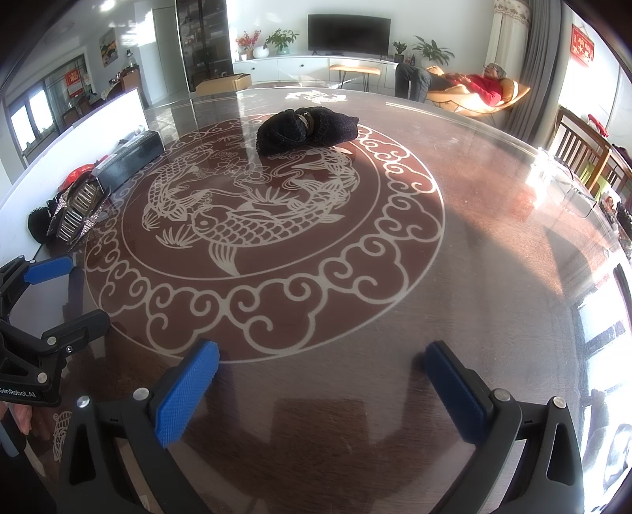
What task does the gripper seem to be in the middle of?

The open gripper seems to be getting ready to handle the dark, soft bundle on the table.

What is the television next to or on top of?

The television is above the long white cabinet, with potted plants on either side of it.

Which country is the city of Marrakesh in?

Morocco

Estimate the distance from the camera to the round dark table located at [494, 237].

159 mm.

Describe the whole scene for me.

A gripper with blue pads is held open over a shiny brown table decorated with a pale fish and scroll pattern, with a dark fabric-like bundle lying on it. Behind the table is a bright living room with a television, potted plants on a white cabinet and a person in red resting in a chair. Another gripper is partly visible at the left edge.

